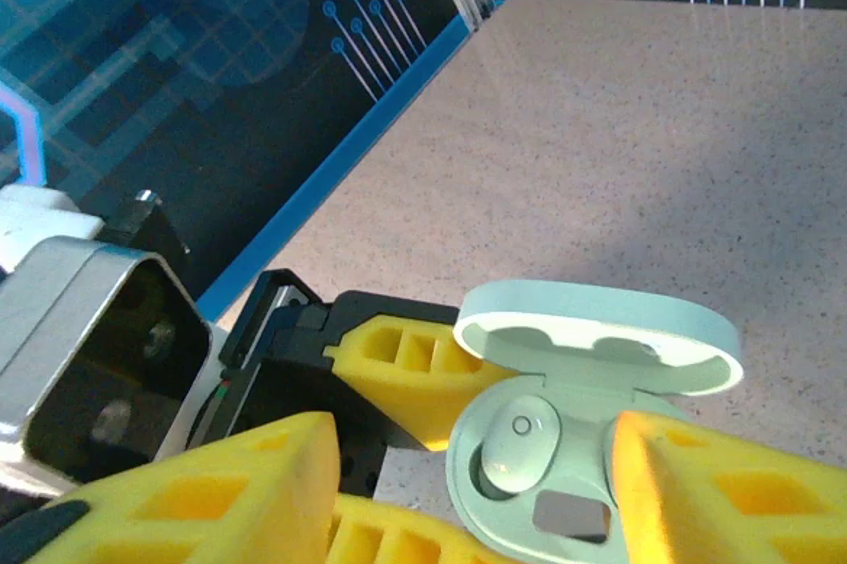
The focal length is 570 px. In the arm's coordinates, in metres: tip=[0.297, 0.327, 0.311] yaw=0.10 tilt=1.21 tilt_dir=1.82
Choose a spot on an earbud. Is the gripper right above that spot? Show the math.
Earbud: at (524, 434)
Where the gripper would land: (542, 501)
Offset right in the picture ≈ -0.003 m
Offset up in the picture ≈ 0.014 m
Picture right, in the arm's axes = (cos(yaw), sin(yaw)) = (cos(0.10), sin(0.10)) = (0.995, 0.100)
Picture up, in the arm's axes = (-sin(yaw), cos(yaw)) = (-0.100, 0.995)
Move = offset right * picture right + offset up * picture up = -0.003 * (0.995, 0.100) + 0.014 * (-0.100, 0.995) = (-0.004, 0.014) m
Goal = tip + move = (0.297, 0.327) + (-0.004, 0.014) = (0.293, 0.341) m
Length of the move = sqrt((-0.004)^2 + 0.014^2) = 0.015 m
Lined up (within 0.02 m)? 0.015 < 0.02, so yes
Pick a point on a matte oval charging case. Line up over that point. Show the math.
Matte oval charging case: at (595, 351)
Where the gripper would land: (542, 501)
Offset right in the picture ≈ 0.016 m
Offset up in the picture ≈ 0.031 m
Picture right, in the arm's axes = (cos(yaw), sin(yaw)) = (cos(0.10), sin(0.10)) = (0.995, 0.100)
Picture up, in the arm's axes = (-sin(yaw), cos(yaw)) = (-0.100, 0.995)
Move = offset right * picture right + offset up * picture up = 0.016 * (0.995, 0.100) + 0.031 * (-0.100, 0.995) = (0.013, 0.032) m
Goal = tip + move = (0.297, 0.327) + (0.013, 0.032) = (0.310, 0.359) m
Length of the move = sqrt(0.013^2 + 0.032^2) = 0.035 m
Lined up before the move (within 0.02 m)? 0.035 >= 0.02, so no
